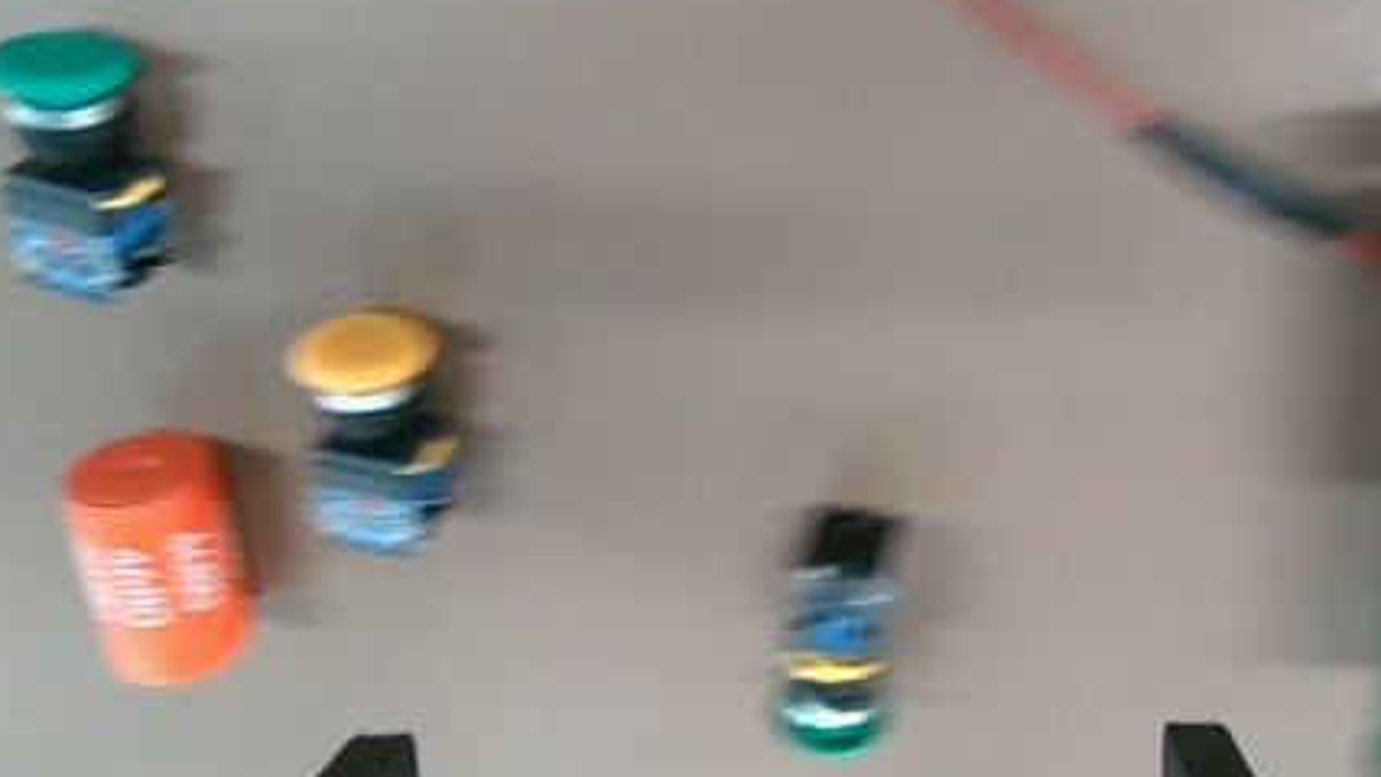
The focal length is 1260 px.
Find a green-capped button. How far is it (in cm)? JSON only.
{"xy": [69, 69], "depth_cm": 36.6}
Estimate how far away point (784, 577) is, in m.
0.43
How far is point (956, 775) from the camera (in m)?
0.46
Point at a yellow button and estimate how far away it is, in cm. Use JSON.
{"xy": [372, 349], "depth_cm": 39.3}
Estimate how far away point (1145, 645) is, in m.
0.41
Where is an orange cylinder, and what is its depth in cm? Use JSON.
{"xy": [147, 502], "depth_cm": 42.0}
